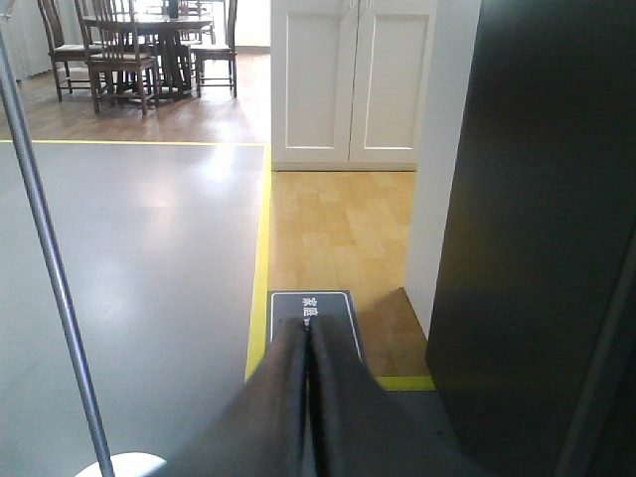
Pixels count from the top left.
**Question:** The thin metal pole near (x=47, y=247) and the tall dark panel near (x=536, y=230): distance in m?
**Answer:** 0.77

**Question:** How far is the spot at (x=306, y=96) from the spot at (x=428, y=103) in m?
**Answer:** 1.48

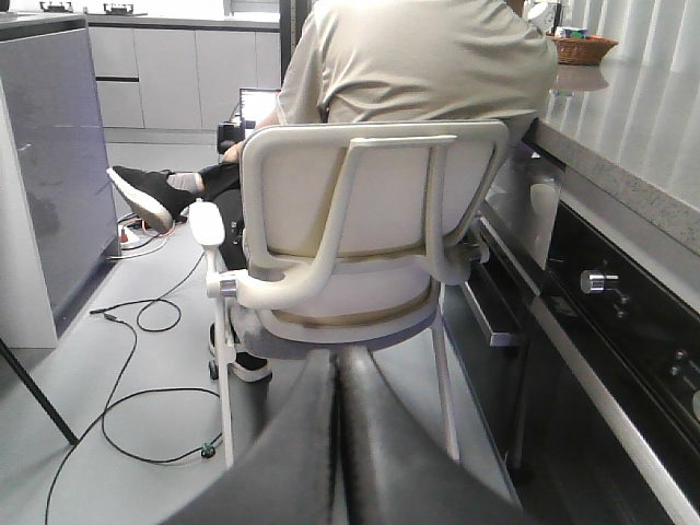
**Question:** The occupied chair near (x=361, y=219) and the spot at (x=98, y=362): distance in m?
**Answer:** 1.12

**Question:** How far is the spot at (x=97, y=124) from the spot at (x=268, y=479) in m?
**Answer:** 2.17

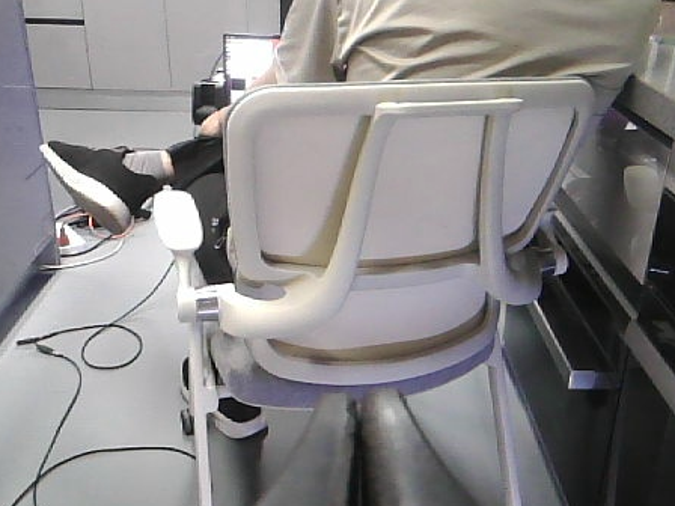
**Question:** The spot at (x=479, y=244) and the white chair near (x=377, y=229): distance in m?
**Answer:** 0.12

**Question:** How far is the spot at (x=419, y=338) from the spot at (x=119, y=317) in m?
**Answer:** 1.19

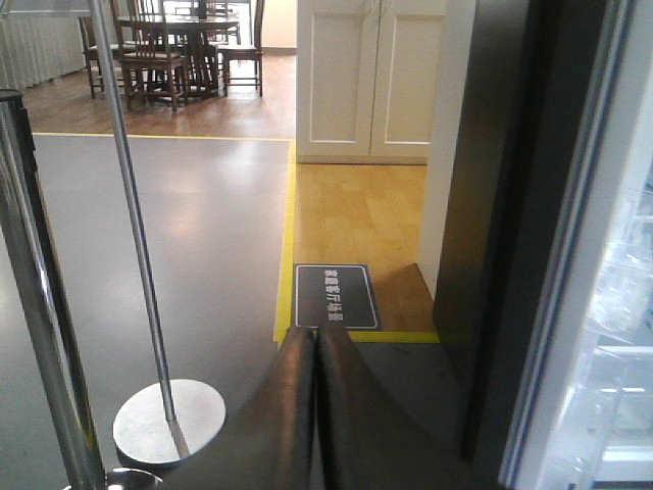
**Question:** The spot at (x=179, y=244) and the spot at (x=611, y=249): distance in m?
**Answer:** 1.94

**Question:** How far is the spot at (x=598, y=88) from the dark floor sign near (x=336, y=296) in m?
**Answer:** 1.47

